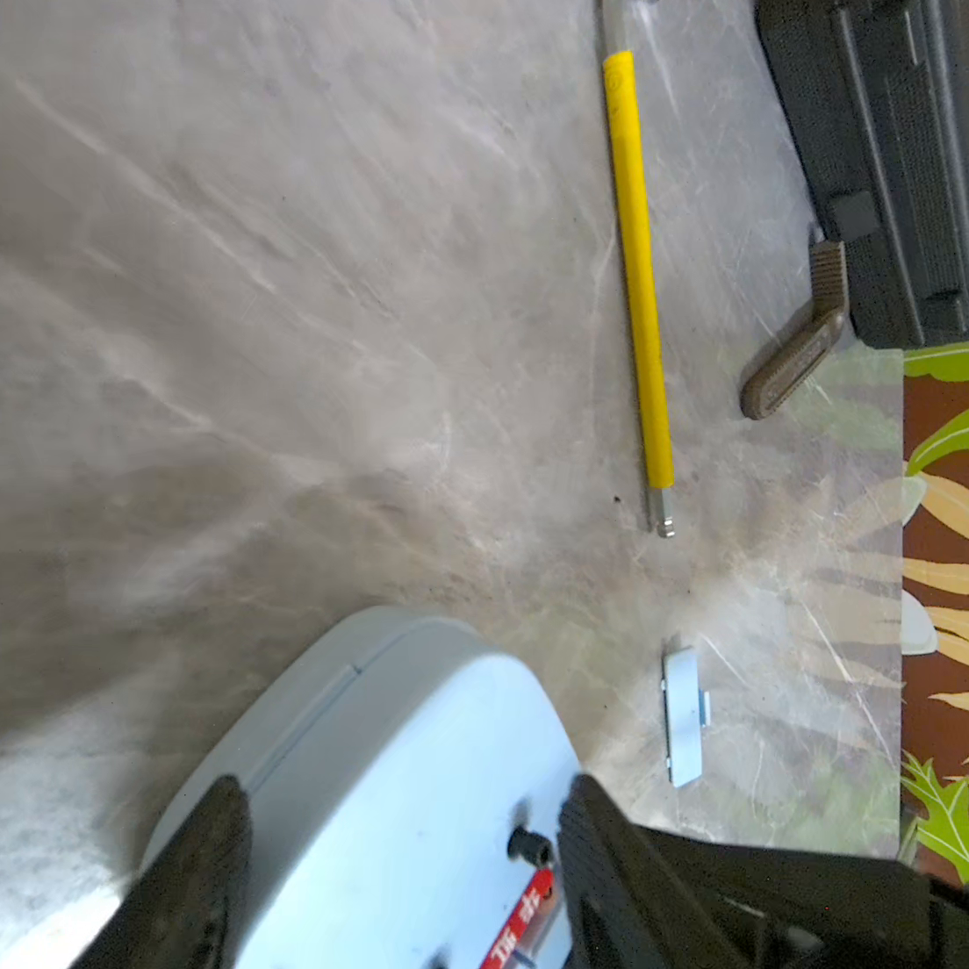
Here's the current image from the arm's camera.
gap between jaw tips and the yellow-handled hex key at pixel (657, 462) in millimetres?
170

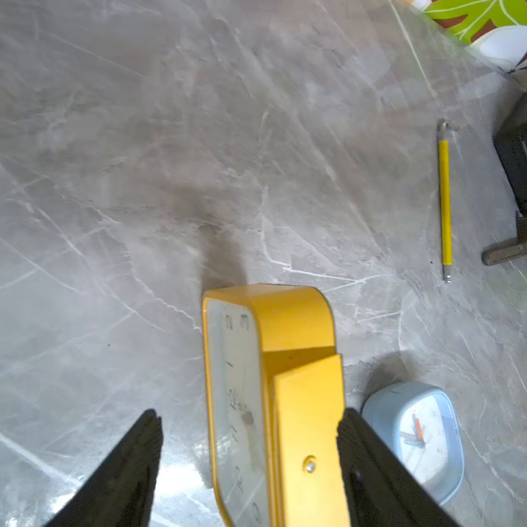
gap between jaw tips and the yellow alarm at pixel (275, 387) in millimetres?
35

